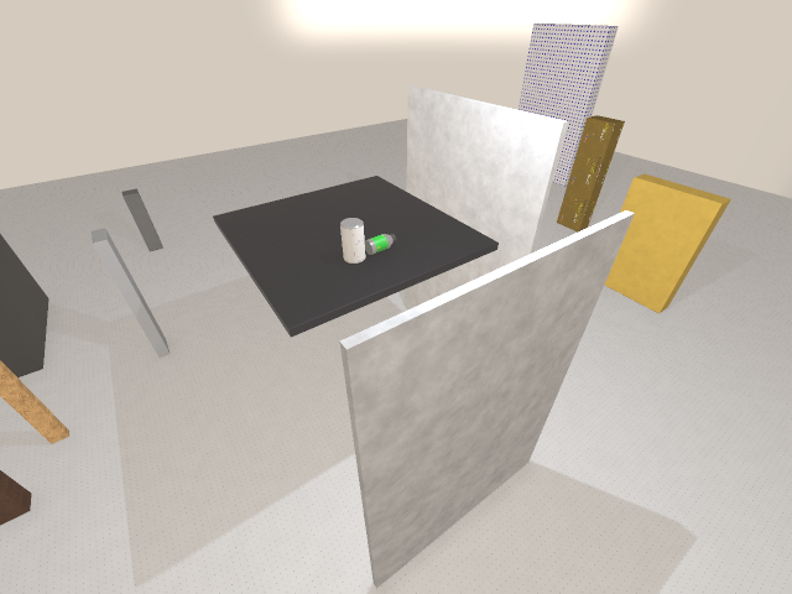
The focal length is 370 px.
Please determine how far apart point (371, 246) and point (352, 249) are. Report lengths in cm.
7.0
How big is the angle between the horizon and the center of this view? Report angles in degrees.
38
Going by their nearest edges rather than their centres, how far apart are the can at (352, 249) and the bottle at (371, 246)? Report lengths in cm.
1.4
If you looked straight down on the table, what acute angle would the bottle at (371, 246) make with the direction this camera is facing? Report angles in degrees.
53
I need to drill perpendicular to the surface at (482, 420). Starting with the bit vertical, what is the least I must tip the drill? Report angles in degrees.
90
